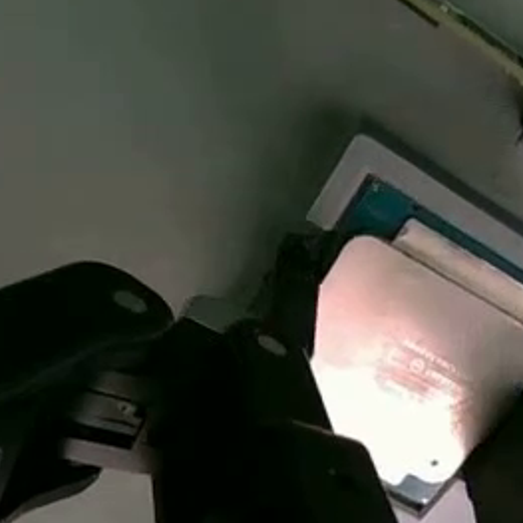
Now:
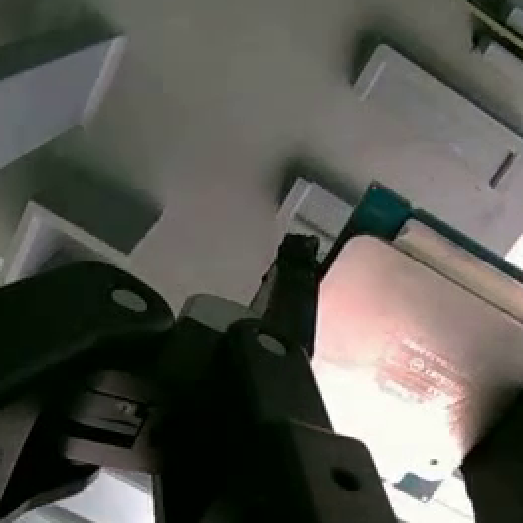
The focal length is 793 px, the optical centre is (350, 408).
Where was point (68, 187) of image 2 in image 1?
out of view
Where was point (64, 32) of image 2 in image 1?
out of view
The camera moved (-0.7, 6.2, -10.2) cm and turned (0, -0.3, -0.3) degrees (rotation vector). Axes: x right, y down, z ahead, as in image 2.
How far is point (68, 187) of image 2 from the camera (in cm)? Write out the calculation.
Match in image 1: out of view, so can't triangulate
Depth ≈ 26.3 cm
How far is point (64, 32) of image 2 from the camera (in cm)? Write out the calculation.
Match in image 1: out of view, so can't triangulate
Depth ≈ 22.6 cm
